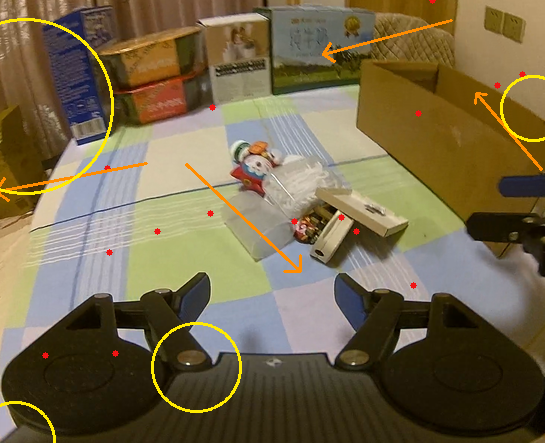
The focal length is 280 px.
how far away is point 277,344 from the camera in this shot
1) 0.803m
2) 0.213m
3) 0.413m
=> 2
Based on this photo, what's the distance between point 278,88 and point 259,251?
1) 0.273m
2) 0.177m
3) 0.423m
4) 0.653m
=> 3
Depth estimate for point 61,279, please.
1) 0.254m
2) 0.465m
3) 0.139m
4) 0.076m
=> 1
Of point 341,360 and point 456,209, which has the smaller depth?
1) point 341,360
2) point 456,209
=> 1
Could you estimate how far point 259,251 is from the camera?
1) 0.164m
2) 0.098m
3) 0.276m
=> 3
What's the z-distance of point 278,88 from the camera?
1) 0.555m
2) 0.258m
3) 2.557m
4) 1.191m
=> 1
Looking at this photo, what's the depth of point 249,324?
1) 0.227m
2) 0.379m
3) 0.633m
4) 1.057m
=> 1
